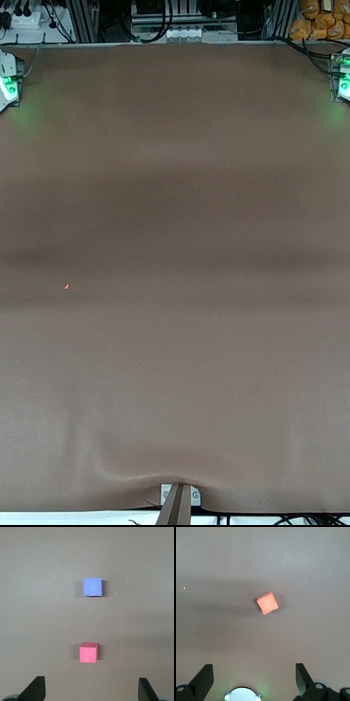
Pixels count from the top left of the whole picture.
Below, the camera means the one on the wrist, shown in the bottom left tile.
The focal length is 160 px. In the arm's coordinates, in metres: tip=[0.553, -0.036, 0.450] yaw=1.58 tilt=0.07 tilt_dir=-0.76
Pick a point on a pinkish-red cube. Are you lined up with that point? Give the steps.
Pinkish-red cube: pixel (88, 652)
Going straight down, the gripper lands at: (105, 626)
Error right in the image ≈ -0.061 m
Error up in the image ≈ -0.085 m
Image right, in the arm's axes = (cos(yaw), sin(yaw)) = (cos(1.58), sin(1.58)) = (-0.009, 1.000)
Image up, in the arm's axes = (-sin(yaw), cos(yaw)) = (-1.000, -0.009)
Move = error right × image right + error up × image up = -0.061 × (-0.009, 1.000) + (-0.085) × (-1.000, -0.009) = (0.086, -0.060) m
New position = tip + move = (0.553, -0.036) + (0.086, -0.060) = (0.639, -0.096) m
Length of the move = √(0.086² + (-0.060)²) = 0.105 m
Lined up (within 0.02 m)? 0.105 ≥ 0.02, so no
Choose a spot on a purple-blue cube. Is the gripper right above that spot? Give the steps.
Purple-blue cube: pixel (92, 586)
Going straight down, the gripper lands at: (105, 626)
Error right in the image ≈ -0.038 m
Error up in the image ≈ 0.146 m
Image right, in the arm's axes = (cos(yaw), sin(yaw)) = (cos(1.58), sin(1.58)) = (-0.009, 1.000)
Image up, in the arm's axes = (-sin(yaw), cos(yaw)) = (-1.000, -0.009)
Move = error right × image right + error up × image up = -0.038 × (-0.009, 1.000) + 0.146 × (-1.000, -0.009) = (-0.146, -0.039) m
New position = tip + move = (0.553, -0.036) + (-0.146, -0.039) = (0.407, -0.075) m
Length of the move = √((-0.146)² + (-0.039)²) = 0.151 m
Lined up (within 0.02 m)? 0.151 ≥ 0.02, so no
